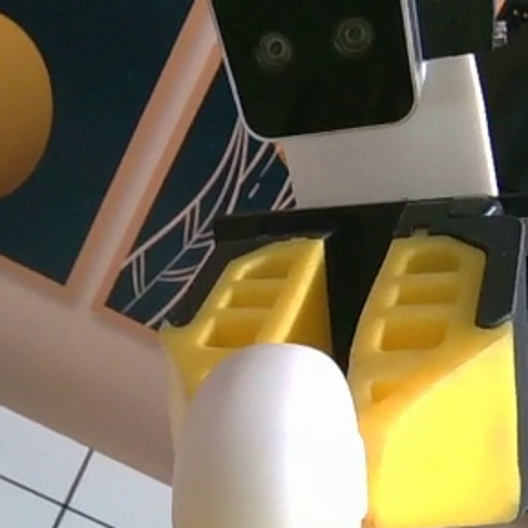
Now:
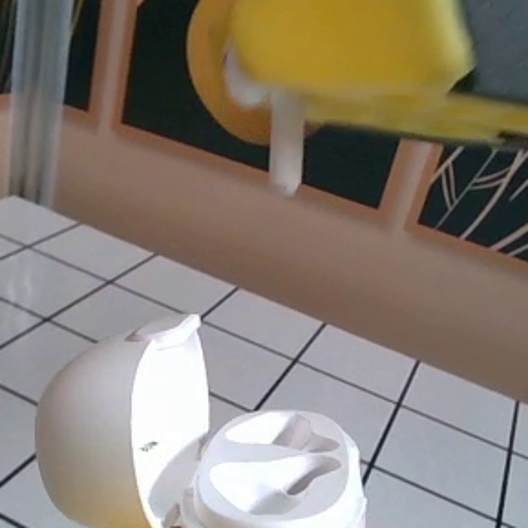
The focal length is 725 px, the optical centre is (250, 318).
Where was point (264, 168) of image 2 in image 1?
out of view
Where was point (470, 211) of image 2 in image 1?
[157, 301]
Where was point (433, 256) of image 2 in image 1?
[117, 340]
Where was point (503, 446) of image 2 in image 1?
out of view
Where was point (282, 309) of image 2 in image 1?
out of view
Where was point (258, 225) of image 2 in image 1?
out of view
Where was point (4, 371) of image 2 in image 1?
out of view
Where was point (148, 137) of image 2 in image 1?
out of view
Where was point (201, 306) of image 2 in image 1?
out of view
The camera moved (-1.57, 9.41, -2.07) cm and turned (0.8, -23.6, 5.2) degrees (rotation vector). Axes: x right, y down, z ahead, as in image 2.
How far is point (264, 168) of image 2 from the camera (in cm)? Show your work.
Same point in image 1: out of view, so can't triangulate
Estimated depth ≈ 77.4 cm
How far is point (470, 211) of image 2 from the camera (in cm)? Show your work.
Same point in image 1: (157, 301)
Lens distortion: small
With the camera's turn undone = (157, 301) rotated by (-0.8, 23.6, -5.2) degrees = (461, 306)
Parallax in y = 306 - 211 = 95 px
Pixels from centre = 306 - 318 = -12 px
Depth = (focal length · move down - pixels from centre · move ahead) / parallax = (725 · 9.41 - (-12) · (-2.07)) / 95 = (6822.25 - 24.84) / 95 = 6797.41 / 95 = 71.6 cm
